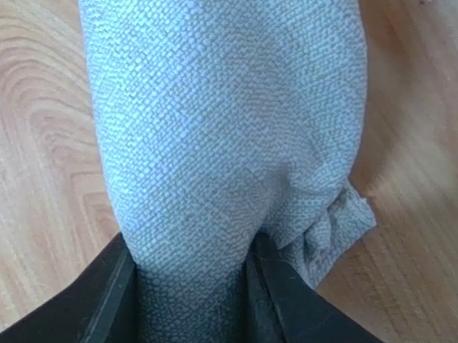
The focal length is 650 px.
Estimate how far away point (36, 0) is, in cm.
17.0
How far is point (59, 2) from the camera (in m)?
0.167
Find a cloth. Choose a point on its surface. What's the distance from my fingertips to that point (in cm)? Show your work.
Where the fingertips would meet: pixel (188, 248), depth ≈ 14.9 cm
Cloth: pixel (223, 33), depth ≈ 10.8 cm
Ahead = object depth − fingertip depth = 10.8 − 14.9 = -4.1 cm
Right of the fingertips ≈ 0.6 cm
Down from the fingertips ≈ -4.1 cm
Distance = √(ahead² + right² + down²) = √((-4.1)² + 0.6² + (-4.1)²) = 5.8 cm
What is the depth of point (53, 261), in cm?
18.8
